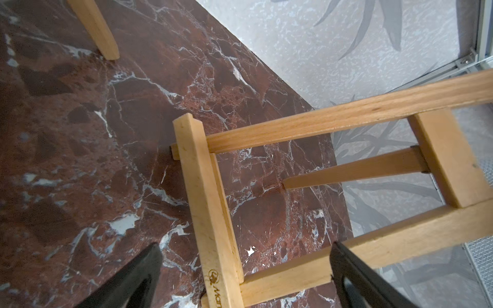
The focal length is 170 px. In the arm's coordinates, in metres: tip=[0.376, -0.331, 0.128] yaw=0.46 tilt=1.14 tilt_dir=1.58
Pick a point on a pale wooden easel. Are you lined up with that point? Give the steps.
Pale wooden easel: pixel (208, 213)
Spot straight below the gripper: (164, 250)
Offset right in the image ~ 0.011 m
Offset up in the image ~ 0.027 m
Image right, in the arm's axes = (cos(yaw), sin(yaw)) = (cos(0.46), sin(0.46)) = (0.896, 0.444)
Image up, in the arm's axes = (-sin(yaw), cos(yaw)) = (-0.444, 0.896)
Move = offset right * image right + offset up * image up = 0.011 * (0.896, 0.444) + 0.027 * (-0.444, 0.896) = (-0.002, 0.029) m
Goal = tip + move = (0.376, -0.331) + (-0.002, 0.029) = (0.374, -0.302) m
Length of the move = sqrt((-0.002)**2 + 0.029**2) = 0.029 m
Lined up (within 0.02 m)? 0.029 >= 0.02, so no
